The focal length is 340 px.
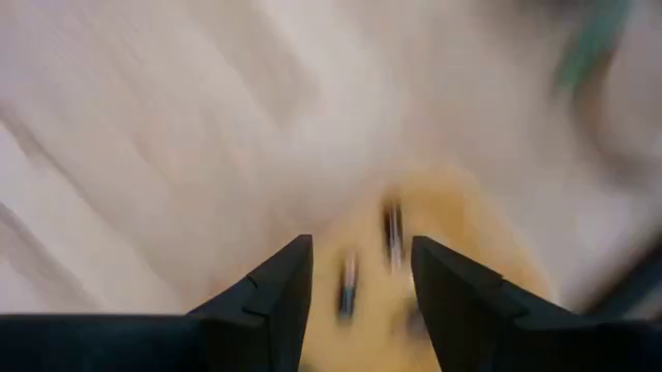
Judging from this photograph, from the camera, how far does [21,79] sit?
231mm

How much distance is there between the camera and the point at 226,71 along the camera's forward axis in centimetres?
24.8

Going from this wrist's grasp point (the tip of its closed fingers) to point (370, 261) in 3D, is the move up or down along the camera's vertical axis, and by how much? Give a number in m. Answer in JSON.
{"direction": "down", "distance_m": 0.040}

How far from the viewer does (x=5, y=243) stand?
0.234 m

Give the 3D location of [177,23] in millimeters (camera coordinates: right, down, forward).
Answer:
(-114, -120, 243)

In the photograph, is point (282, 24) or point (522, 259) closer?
point (282, 24)

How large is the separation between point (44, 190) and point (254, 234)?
0.150 meters

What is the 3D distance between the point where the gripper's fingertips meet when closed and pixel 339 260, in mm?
158

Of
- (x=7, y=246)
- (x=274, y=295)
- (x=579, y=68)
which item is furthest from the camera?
(x=579, y=68)

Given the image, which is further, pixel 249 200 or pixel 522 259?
pixel 522 259

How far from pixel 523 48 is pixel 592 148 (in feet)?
0.339

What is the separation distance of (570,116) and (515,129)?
5.2 centimetres

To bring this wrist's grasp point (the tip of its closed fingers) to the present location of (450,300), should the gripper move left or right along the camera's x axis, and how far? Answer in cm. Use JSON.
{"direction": "right", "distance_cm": 1.7}

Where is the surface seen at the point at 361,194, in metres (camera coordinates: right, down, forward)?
(0.022, 0.006, 0.263)

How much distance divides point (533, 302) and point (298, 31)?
0.245 m

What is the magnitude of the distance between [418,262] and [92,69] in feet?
0.862

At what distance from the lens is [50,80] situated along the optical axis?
0.767 feet

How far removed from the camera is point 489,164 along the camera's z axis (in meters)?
0.276

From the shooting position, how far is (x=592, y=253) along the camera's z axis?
0.291m

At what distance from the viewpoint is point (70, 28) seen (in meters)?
0.234

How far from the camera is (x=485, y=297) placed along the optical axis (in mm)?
66

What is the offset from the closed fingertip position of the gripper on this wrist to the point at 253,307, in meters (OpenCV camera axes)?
(-0.025, 0.003, -0.048)

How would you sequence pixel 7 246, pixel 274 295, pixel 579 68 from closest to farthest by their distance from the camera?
pixel 274 295, pixel 7 246, pixel 579 68

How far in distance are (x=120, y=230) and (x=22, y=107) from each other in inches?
4.25

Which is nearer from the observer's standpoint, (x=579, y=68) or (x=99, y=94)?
(x=99, y=94)

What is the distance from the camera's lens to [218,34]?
24.7 cm

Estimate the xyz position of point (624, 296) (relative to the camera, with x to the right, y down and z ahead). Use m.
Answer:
(0.249, 0.093, 0.283)
